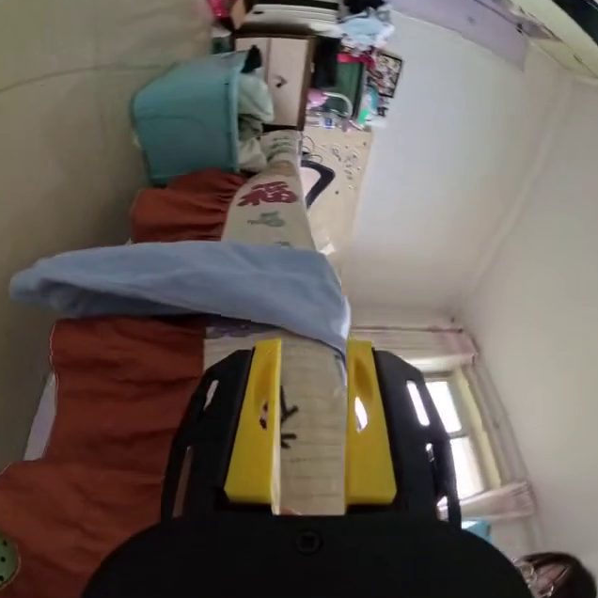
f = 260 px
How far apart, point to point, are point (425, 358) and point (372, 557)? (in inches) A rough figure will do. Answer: roughly 120 inches
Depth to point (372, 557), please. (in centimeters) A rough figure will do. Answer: Looks like 3 centimeters.
